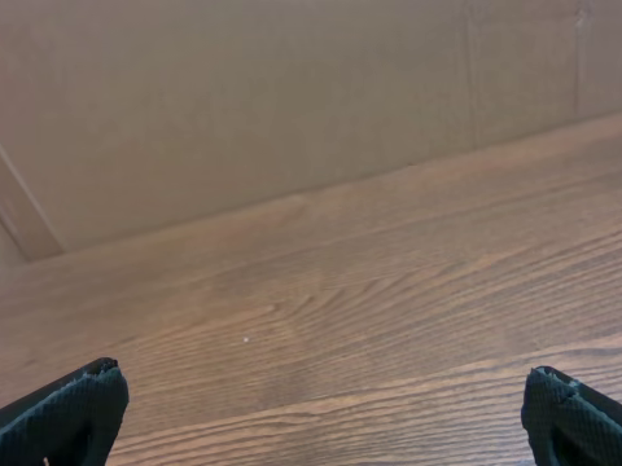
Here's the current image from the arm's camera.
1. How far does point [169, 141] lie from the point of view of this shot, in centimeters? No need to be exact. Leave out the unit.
62
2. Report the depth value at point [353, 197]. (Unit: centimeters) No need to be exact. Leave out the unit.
57
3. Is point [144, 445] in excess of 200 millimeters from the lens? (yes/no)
Yes.
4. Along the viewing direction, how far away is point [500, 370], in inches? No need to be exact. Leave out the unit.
11
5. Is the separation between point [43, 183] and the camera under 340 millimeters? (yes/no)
No.
